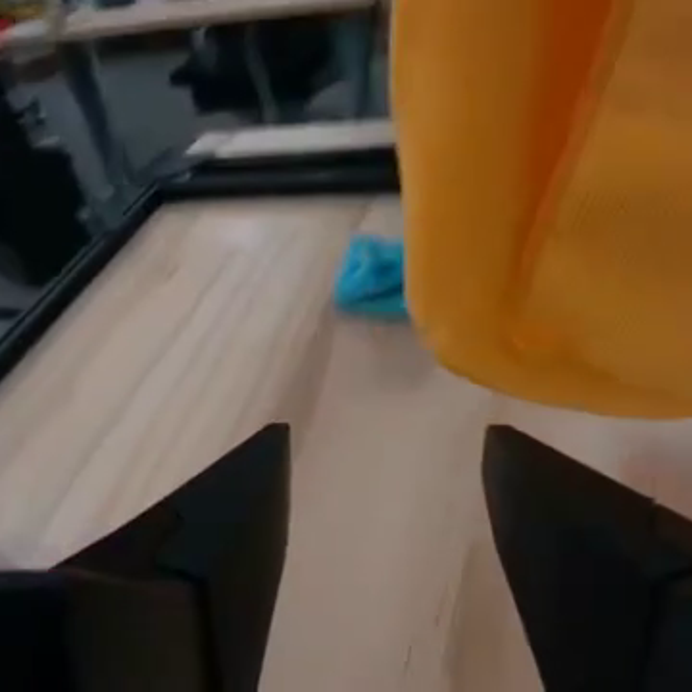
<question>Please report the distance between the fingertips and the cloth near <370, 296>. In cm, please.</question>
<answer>36.7 cm</answer>
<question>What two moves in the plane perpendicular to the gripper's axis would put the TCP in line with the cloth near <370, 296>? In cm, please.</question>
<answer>0.9 cm to the right, 6.6 cm down</answer>
